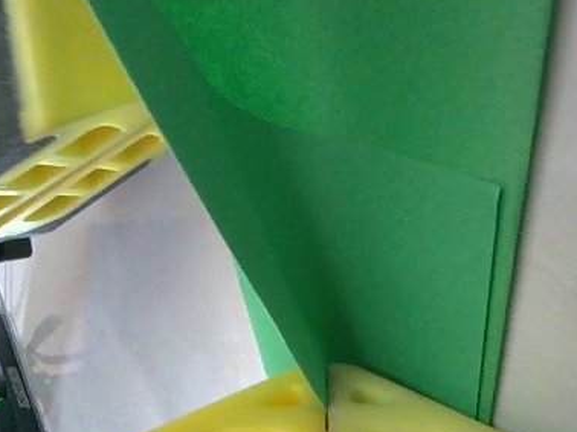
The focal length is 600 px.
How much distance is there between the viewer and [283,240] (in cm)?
10.0

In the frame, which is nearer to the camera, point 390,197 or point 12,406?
point 390,197

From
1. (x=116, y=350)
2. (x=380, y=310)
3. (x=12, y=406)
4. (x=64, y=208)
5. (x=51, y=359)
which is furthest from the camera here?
(x=12, y=406)

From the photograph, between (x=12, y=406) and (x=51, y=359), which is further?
(x=12, y=406)

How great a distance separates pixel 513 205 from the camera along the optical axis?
0.073 metres

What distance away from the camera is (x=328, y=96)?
9.3 centimetres

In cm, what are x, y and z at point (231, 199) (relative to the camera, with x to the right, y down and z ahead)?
(-0.9, -0.3, 9.5)

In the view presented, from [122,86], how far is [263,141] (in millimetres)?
26

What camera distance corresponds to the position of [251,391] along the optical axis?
8.3 centimetres

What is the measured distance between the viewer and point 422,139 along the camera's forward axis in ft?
0.271

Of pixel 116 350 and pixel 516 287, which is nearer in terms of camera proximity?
pixel 516 287

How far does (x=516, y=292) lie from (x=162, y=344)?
128 mm

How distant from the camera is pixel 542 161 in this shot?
0.069m

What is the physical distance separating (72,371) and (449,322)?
24.1cm

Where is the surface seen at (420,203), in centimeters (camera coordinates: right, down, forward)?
(1.9, -0.2, 8.4)

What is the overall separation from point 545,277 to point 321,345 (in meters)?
0.041

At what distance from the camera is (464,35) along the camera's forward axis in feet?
0.246

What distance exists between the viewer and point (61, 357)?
0.301 meters

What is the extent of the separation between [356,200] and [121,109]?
0.144 ft

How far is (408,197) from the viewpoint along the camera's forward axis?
8.6 cm

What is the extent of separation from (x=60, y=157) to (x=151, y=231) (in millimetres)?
75

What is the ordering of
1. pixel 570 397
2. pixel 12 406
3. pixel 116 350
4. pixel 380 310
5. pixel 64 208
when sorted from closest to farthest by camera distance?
1. pixel 570 397
2. pixel 380 310
3. pixel 64 208
4. pixel 116 350
5. pixel 12 406

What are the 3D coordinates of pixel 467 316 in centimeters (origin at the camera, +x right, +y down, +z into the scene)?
(2.4, 1.3, 8.0)
